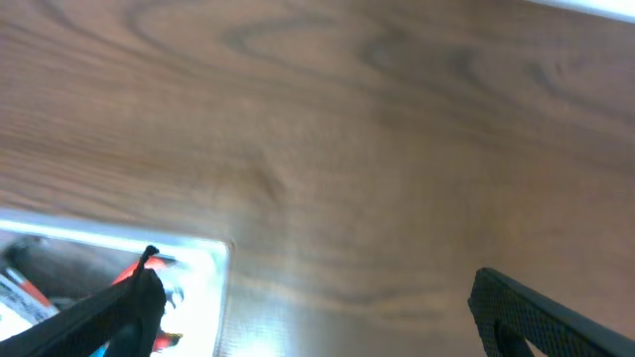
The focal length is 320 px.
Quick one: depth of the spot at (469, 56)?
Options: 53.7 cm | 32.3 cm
32.3 cm
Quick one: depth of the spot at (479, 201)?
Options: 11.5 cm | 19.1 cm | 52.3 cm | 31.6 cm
31.6 cm
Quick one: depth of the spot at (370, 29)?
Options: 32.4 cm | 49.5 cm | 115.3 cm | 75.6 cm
32.4 cm
